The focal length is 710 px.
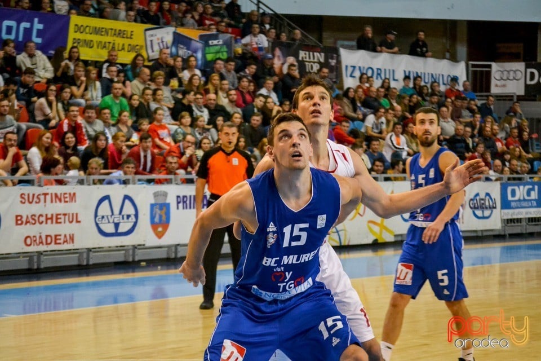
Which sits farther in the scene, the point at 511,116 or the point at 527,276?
the point at 511,116

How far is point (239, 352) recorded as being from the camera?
166 inches

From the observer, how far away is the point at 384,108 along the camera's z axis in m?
19.1

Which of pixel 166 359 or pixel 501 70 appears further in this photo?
pixel 501 70

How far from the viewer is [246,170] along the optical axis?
31.2 ft

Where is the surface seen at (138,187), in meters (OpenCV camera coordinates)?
(-2.34, 0.12, 12.62)

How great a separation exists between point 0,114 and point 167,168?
3.08 meters

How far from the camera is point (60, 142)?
12.7m

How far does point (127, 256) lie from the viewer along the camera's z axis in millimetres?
12883

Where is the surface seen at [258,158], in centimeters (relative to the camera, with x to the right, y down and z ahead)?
(-25, -45, 1476)

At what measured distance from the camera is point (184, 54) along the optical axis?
1692 centimetres

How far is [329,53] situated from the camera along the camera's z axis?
20.4 metres

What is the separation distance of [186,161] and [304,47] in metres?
7.19

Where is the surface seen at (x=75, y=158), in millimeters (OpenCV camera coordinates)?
(-3363, -384, 12305)

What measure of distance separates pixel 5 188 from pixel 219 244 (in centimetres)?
399

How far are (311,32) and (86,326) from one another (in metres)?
20.9

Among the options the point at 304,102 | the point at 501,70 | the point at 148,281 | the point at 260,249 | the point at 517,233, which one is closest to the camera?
the point at 260,249

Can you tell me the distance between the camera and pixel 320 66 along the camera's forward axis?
20141 mm

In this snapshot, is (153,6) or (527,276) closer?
(527,276)

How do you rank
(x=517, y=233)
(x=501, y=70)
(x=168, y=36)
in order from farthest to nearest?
(x=501, y=70)
(x=517, y=233)
(x=168, y=36)

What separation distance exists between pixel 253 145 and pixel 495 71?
1370 cm

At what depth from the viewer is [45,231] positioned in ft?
37.8

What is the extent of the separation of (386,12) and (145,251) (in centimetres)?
1563
